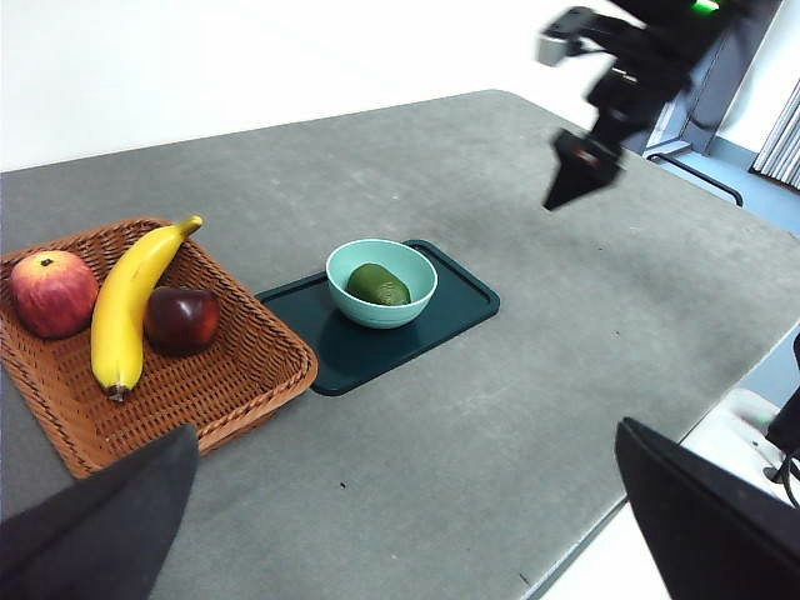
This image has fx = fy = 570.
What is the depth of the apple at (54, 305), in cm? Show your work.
Actual span ≈ 7.9 cm
Edge pixels: (54, 250), (54, 338)
Span in the image = 338 - 250 = 88 px
Depth = focal length · actual span / span in the image = 570 · 7.9 / 88 = 51.2 cm
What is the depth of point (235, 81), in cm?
88.7
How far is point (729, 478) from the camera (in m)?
0.093
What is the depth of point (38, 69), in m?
0.696
